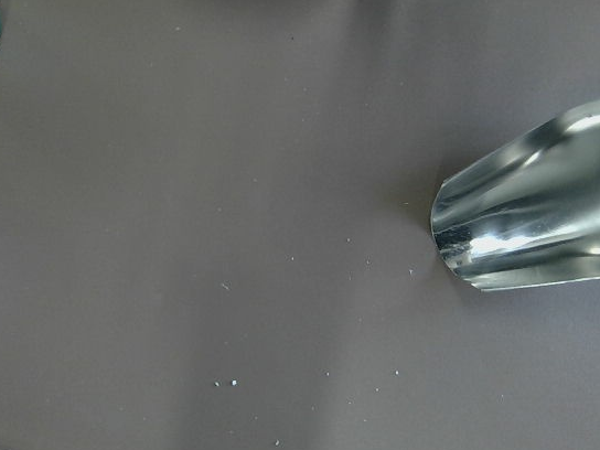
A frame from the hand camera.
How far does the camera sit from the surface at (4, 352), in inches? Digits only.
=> 13.6
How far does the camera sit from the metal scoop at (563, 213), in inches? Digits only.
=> 11.5
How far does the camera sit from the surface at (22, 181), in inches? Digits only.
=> 13.8
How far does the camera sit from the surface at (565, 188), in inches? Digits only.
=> 11.4
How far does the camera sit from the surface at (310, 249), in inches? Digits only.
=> 12.8
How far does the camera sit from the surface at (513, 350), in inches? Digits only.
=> 12.2
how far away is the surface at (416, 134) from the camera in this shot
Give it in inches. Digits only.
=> 12.7
